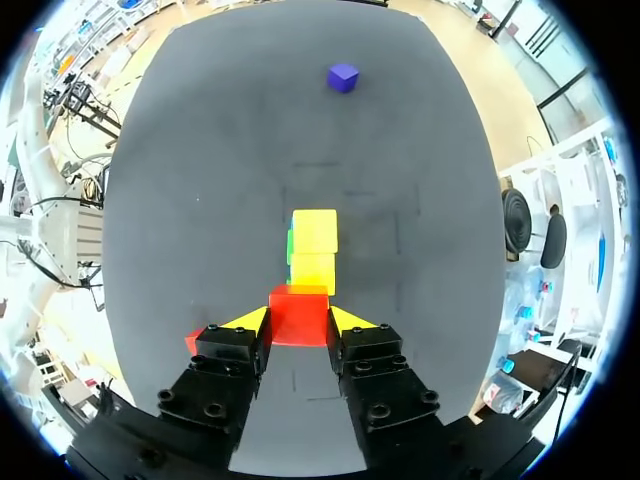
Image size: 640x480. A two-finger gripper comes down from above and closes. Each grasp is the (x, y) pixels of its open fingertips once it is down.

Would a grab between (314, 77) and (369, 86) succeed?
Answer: Yes

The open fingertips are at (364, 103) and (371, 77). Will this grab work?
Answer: No

